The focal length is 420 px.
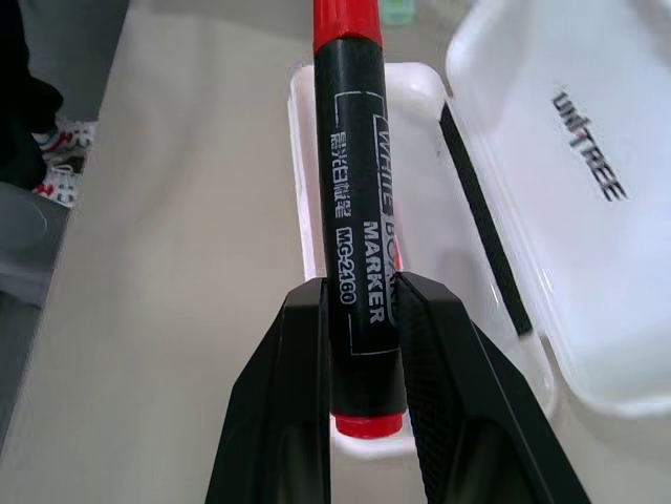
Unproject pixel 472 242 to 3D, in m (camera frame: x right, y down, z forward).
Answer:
(0.070, -0.005, 0.204)

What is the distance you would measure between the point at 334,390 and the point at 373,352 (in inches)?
0.49

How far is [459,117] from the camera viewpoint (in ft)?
0.690

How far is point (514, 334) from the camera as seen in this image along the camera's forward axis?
6.99 inches

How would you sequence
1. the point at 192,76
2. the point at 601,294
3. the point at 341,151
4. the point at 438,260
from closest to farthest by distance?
the point at 341,151
the point at 601,294
the point at 438,260
the point at 192,76

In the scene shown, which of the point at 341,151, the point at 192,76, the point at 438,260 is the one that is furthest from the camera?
the point at 192,76

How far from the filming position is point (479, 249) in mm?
200

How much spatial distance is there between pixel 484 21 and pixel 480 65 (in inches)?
0.77

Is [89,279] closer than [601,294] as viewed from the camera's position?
No

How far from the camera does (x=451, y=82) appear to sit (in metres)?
0.217

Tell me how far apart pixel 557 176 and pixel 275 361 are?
14.8cm

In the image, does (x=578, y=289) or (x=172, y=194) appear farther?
(x=172, y=194)

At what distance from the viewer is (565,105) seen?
0.528ft

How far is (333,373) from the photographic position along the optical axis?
94 mm

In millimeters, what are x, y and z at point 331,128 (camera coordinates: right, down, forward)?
(1, -30, 101)

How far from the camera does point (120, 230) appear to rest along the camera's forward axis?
0.706 ft

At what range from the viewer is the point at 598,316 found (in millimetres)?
147

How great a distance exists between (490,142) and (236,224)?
0.437ft

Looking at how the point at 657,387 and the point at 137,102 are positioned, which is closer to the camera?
the point at 657,387

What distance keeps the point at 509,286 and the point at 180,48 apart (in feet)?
0.852

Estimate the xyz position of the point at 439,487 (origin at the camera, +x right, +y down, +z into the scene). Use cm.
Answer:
(1.8, 3.8, 6.6)

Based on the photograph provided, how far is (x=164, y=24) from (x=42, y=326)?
0.225 metres

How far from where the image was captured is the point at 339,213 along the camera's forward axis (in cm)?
9.8
